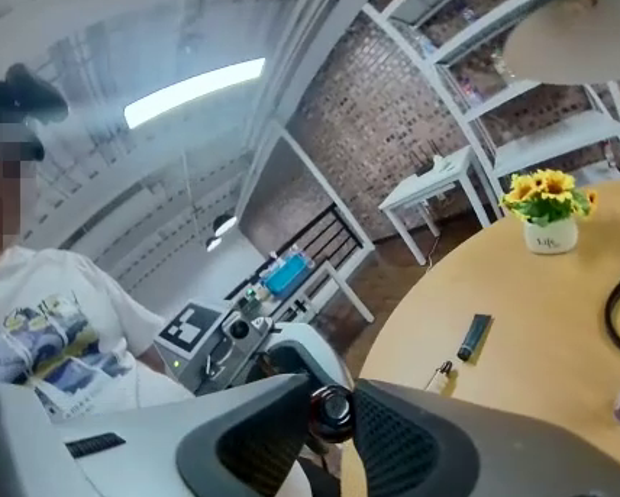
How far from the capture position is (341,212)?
3.453 meters

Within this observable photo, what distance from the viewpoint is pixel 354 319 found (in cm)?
215.0

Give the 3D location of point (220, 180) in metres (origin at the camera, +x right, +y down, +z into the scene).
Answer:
(-1.830, -1.402, 4.307)

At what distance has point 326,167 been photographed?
3170 millimetres

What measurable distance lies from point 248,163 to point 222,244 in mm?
2066

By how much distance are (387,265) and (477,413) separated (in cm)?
273.0

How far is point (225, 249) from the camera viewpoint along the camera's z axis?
17.303 feet

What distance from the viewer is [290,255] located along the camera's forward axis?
193.4 centimetres

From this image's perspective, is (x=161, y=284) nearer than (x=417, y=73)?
No

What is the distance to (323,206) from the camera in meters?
3.779

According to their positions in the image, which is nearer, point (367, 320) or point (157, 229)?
point (367, 320)

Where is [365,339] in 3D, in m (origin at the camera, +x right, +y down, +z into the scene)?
(0.480, 0.796, 1.766)

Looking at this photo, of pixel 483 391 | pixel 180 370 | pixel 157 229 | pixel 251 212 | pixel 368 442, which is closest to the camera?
pixel 368 442

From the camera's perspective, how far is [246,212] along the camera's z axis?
5.662m

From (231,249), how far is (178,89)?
4378mm

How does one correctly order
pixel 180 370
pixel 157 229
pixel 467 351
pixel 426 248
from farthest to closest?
1. pixel 157 229
2. pixel 426 248
3. pixel 467 351
4. pixel 180 370

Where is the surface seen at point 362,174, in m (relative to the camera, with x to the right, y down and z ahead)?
(0.691, -0.994, 2.800)

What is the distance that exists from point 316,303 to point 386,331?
8.134ft

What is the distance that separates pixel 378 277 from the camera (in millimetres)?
2536

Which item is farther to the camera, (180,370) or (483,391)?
(483,391)

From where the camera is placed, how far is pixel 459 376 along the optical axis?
299 millimetres

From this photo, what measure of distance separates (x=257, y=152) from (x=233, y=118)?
105.7 centimetres

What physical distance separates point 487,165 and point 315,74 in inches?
85.25
